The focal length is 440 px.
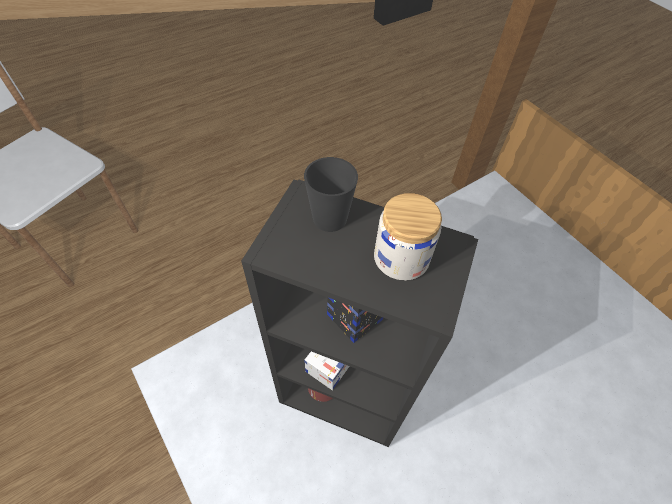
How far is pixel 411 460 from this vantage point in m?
1.087

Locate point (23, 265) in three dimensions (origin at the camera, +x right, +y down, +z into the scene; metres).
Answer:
(-1.473, 0.063, 2.168)

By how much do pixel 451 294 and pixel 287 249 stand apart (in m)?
0.236

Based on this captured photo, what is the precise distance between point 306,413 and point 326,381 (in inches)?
10.47

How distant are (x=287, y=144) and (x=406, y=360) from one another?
2.152 meters

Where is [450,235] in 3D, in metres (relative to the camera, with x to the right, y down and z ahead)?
(0.171, -0.025, 0.653)

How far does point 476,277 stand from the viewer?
1.397m

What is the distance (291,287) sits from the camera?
2.773 ft

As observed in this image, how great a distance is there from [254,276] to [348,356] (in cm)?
23.7

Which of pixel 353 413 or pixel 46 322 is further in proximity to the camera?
pixel 46 322

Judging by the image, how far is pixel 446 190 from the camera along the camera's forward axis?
99.41 inches

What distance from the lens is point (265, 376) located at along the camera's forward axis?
3.941ft

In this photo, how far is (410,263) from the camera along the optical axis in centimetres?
56.5

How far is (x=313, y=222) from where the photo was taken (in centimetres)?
66.0

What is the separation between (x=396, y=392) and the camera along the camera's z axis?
3.121 feet

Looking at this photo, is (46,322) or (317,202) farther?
(46,322)

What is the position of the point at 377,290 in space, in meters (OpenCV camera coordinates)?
(0.057, 0.052, 0.596)

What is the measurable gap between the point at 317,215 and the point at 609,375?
107.7 centimetres

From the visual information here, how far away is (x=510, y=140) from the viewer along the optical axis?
5.076 feet

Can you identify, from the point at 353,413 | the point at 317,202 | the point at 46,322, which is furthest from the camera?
the point at 46,322

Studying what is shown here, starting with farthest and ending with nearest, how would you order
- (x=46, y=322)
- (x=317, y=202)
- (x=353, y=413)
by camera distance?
(x=46, y=322), (x=353, y=413), (x=317, y=202)

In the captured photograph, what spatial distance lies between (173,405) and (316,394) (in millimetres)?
371
